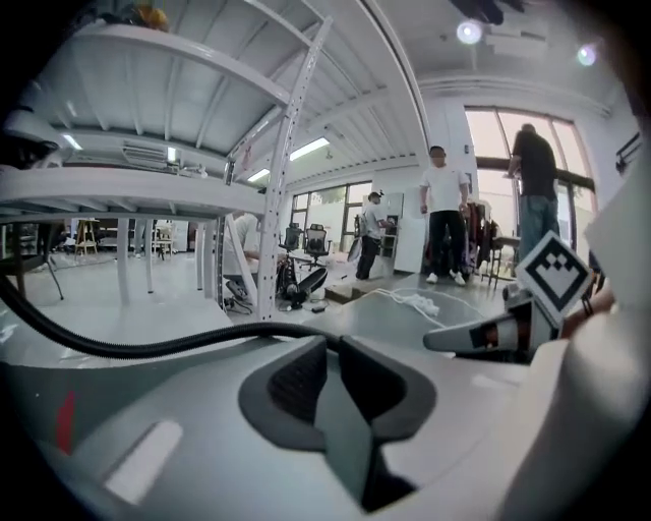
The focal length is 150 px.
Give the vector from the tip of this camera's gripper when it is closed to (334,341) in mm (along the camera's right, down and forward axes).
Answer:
(3, 143, 240)

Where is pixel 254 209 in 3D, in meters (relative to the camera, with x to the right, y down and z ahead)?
(-0.192, -0.133, 0.359)

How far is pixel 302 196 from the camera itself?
531.8 cm

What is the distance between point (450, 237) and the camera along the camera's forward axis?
2.231 m

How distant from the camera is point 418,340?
1.389 feet

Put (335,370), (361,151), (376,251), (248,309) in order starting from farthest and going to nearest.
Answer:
(361,151) > (376,251) > (248,309) > (335,370)

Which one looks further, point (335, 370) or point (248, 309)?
point (248, 309)

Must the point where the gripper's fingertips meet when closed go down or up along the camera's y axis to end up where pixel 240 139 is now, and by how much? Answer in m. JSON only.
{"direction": "up", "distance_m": 0.630}

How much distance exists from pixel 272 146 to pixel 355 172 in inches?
88.36

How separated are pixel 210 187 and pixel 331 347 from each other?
18.30 inches

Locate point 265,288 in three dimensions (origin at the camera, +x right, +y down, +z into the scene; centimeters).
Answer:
(-18.4, 7.9, 42.0)

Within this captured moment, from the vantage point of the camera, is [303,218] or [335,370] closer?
[335,370]

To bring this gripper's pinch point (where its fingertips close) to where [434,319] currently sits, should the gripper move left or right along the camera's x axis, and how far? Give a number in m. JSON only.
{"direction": "right", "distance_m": 0.462}

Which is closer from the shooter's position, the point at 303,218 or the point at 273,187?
the point at 273,187

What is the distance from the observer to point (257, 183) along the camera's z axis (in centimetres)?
472.5

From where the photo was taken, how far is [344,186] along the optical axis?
14.425 ft

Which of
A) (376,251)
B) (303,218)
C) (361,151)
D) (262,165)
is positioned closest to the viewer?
(376,251)

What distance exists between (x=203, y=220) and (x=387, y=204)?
10.360 feet

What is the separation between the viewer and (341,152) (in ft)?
10.670

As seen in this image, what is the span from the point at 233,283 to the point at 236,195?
1.128 m

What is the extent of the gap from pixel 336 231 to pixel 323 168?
1.937 m

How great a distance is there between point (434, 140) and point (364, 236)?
115.52 inches

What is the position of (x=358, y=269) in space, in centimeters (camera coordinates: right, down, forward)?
(51.3, 14.4, 270.1)

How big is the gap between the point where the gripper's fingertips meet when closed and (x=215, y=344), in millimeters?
372

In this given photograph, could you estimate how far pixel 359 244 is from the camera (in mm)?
2595

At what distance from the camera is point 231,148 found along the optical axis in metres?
0.618

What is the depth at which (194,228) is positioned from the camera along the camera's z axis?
12.822 ft
